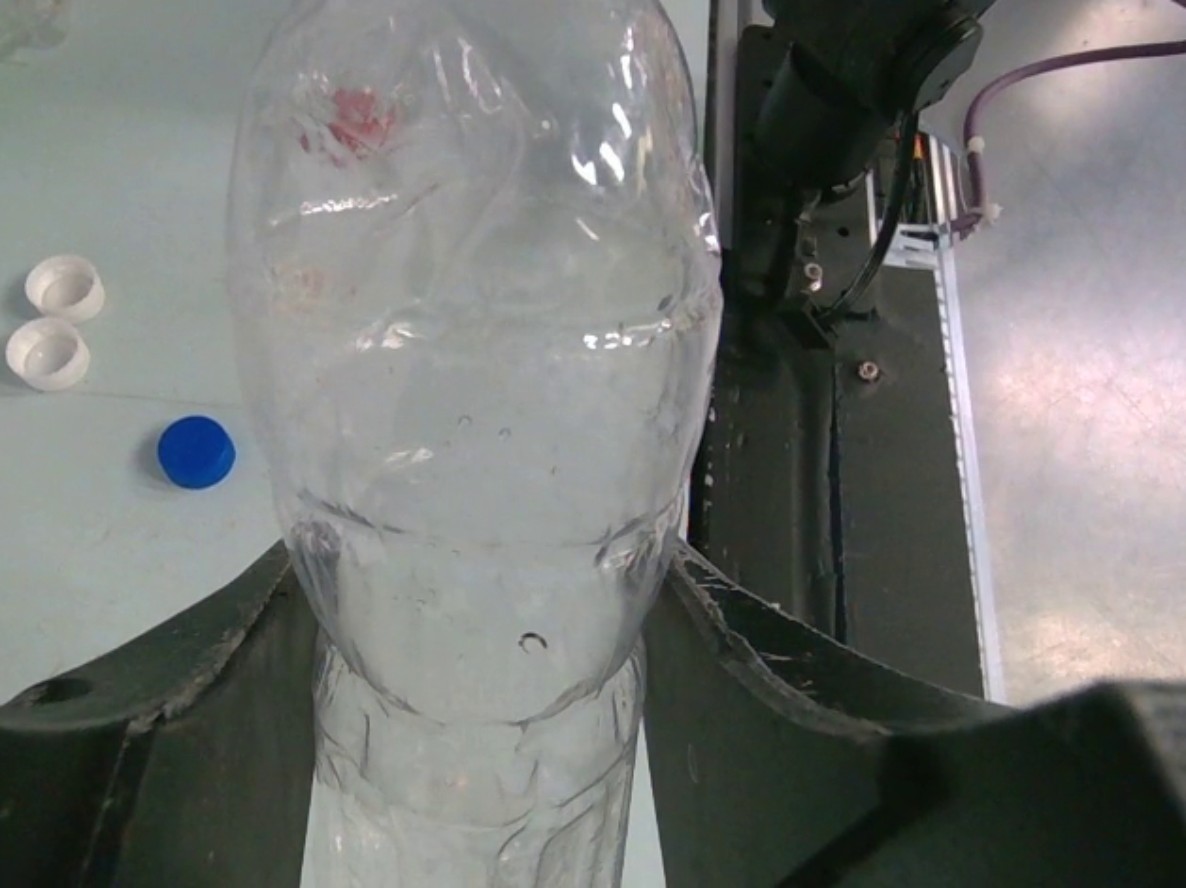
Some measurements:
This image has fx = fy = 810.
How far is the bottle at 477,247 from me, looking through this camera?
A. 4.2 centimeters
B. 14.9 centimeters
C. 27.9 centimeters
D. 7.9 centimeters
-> D
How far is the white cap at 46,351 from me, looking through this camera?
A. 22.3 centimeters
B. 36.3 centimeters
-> B
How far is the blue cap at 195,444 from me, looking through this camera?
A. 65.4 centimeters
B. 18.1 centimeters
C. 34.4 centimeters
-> C
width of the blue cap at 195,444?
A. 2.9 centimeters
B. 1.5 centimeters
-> A
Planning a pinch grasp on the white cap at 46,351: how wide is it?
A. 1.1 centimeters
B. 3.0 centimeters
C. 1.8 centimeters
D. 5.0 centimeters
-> B
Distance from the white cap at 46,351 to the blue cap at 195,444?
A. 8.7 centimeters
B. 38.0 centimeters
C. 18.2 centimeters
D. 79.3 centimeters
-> A
